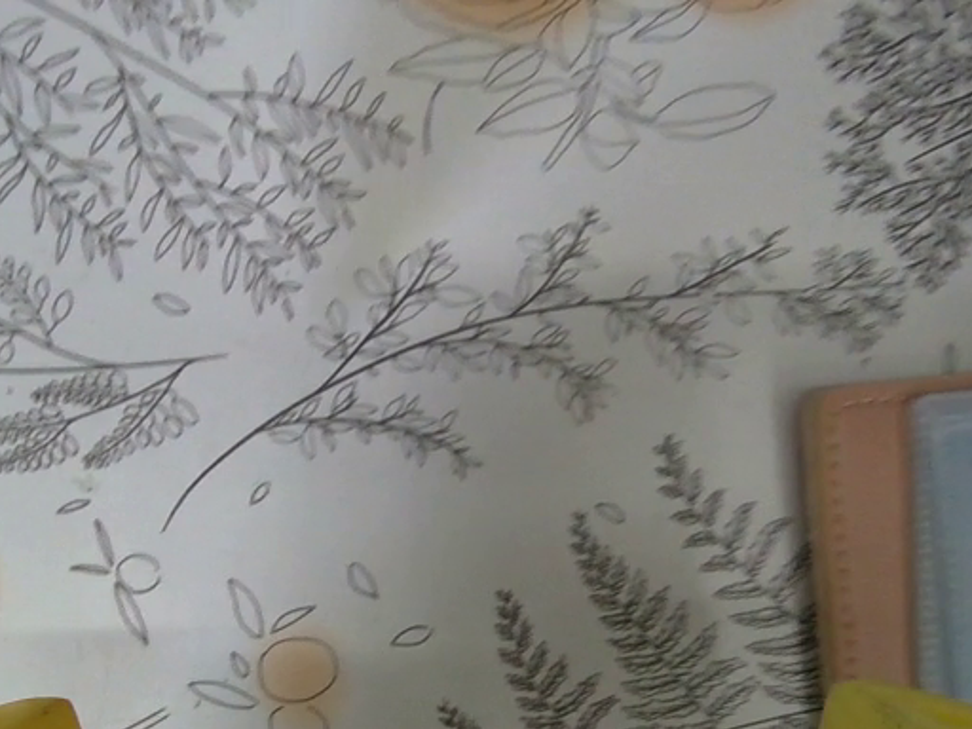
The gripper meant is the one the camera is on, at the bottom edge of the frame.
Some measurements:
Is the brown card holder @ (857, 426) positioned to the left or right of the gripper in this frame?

Easy: right.

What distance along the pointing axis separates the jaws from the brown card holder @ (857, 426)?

Looks like 0.05 meters.

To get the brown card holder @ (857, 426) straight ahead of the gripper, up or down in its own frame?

It's up in the gripper's frame.

